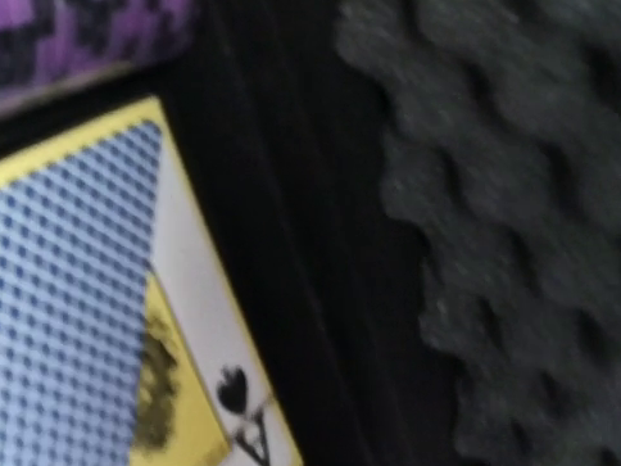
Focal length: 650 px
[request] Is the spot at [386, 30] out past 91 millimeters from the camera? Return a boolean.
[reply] True
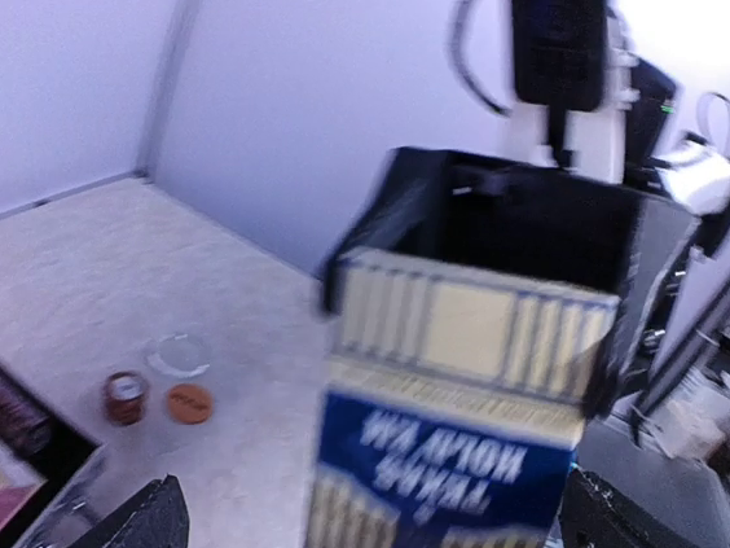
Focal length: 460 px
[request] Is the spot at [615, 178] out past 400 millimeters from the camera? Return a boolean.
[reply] False
